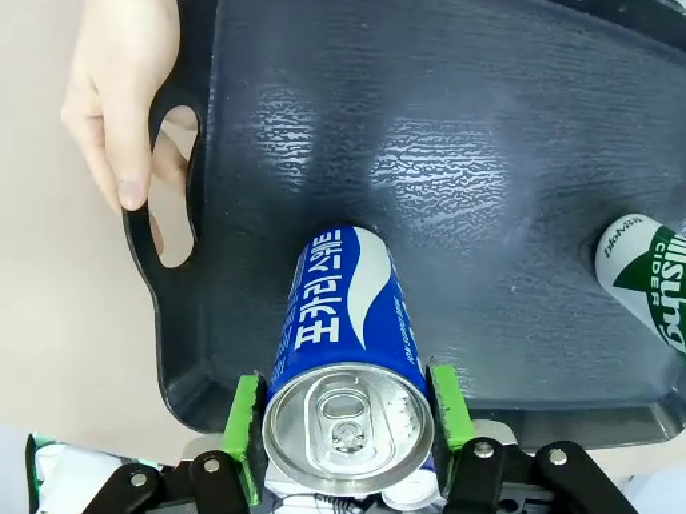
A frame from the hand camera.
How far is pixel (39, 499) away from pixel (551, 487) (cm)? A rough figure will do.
82 cm
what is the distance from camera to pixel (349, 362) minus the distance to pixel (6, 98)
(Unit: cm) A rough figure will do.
-25 cm
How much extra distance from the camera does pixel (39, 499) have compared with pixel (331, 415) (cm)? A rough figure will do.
48 cm
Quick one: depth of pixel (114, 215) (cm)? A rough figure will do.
43 cm
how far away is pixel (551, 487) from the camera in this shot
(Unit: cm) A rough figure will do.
9 cm
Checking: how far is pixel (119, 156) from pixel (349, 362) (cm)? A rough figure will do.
15 cm
